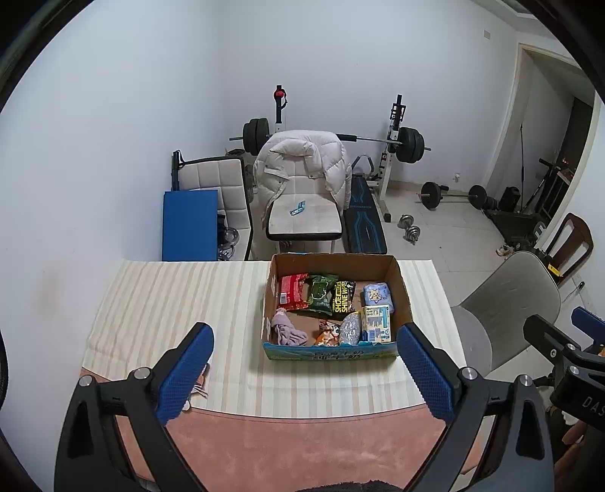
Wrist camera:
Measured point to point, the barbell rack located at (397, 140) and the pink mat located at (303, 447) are 76.8 inches apart.
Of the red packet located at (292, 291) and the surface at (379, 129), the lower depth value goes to the red packet located at (292, 291).
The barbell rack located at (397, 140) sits 62.4 inches from the camera.
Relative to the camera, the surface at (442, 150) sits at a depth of 72.8 inches.
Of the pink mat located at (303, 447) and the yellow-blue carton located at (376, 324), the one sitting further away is the yellow-blue carton.
